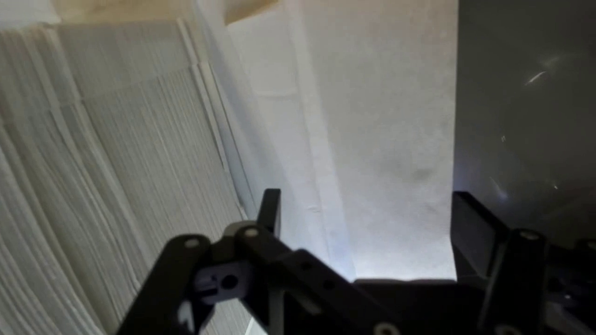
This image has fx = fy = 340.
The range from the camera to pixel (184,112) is 20.6 cm.
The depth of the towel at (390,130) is 21.9 cm.
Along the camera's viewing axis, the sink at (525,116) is 21.4 cm out.
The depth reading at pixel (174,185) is 18.8 cm.
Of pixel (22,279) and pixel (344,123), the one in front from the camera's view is pixel (22,279).
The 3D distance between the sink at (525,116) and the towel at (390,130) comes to 8.4 cm.
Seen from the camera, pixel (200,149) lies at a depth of 21.9 cm.
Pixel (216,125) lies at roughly 23.7 cm from the camera.
